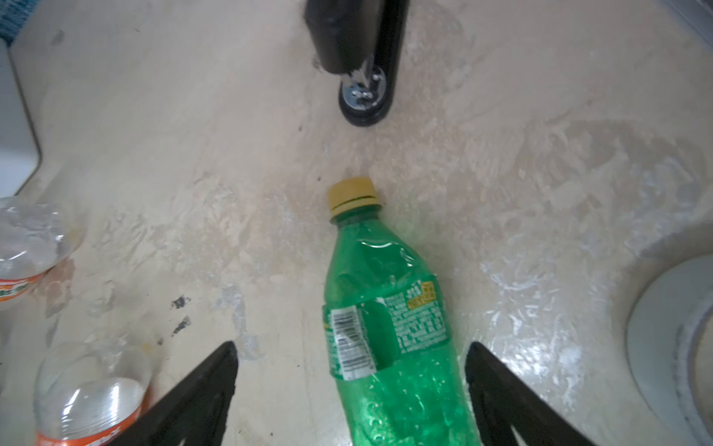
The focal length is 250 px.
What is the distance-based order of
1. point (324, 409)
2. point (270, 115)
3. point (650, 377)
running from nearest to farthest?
1. point (650, 377)
2. point (324, 409)
3. point (270, 115)

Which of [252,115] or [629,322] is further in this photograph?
[252,115]

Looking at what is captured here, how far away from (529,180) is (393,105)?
9.1cm

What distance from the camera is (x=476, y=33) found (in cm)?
15.1

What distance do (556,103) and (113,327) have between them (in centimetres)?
38.2

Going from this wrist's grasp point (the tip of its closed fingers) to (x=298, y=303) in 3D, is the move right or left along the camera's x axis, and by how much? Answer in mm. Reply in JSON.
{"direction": "left", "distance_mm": 37}

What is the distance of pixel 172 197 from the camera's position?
220 mm

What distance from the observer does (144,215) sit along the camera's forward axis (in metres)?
0.229

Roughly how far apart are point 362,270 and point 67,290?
0.325m

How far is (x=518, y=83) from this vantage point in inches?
5.66

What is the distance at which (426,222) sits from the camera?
15.6cm

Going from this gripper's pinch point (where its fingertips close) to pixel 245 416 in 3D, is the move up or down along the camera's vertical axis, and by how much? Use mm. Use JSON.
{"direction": "down", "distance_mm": 87}

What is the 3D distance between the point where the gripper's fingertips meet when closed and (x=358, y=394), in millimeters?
45

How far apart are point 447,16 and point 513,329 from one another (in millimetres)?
179

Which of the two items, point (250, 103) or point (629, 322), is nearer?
point (629, 322)

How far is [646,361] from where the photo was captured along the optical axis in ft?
0.394

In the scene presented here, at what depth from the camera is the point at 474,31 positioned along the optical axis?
0.151 meters

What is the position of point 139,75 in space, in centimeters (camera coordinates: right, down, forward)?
(-20.4, -13.0, 24.0)

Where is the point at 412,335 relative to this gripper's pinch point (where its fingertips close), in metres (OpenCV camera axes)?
(0.031, 0.003, 0.032)

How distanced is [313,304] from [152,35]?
27.9 centimetres

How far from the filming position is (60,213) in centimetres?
26.6

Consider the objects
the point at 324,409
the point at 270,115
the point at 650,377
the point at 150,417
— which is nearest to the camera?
the point at 150,417

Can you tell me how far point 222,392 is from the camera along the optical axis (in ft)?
0.280

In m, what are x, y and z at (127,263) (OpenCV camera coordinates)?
(-0.209, 0.037, 0.232)

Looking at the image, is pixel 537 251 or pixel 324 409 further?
pixel 324 409

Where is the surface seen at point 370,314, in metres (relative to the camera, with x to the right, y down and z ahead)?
(0.009, 0.046, 0.130)

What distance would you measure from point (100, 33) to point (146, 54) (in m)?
0.078
